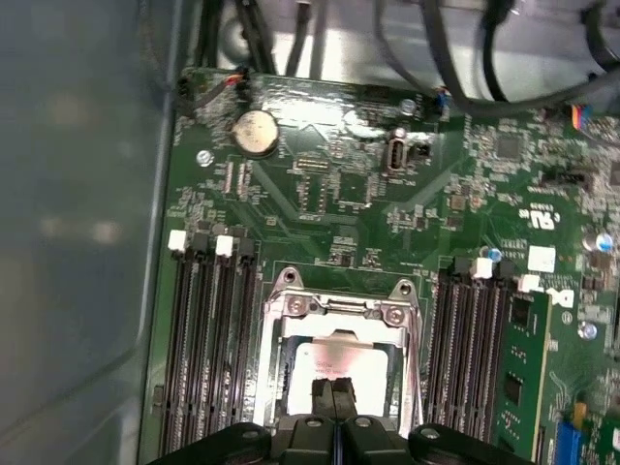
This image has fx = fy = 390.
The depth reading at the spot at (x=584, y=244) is 19 centimetres.
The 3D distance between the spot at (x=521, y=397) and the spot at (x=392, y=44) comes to 18 centimetres.
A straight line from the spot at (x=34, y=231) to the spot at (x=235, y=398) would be 12 centimetres long.
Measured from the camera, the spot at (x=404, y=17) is 20 centimetres away.
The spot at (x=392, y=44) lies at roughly 20 centimetres from the camera.
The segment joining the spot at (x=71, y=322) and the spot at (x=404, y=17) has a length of 21 centimetres.
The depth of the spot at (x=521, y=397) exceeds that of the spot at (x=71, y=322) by 4 centimetres.
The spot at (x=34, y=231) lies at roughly 10 centimetres from the camera.
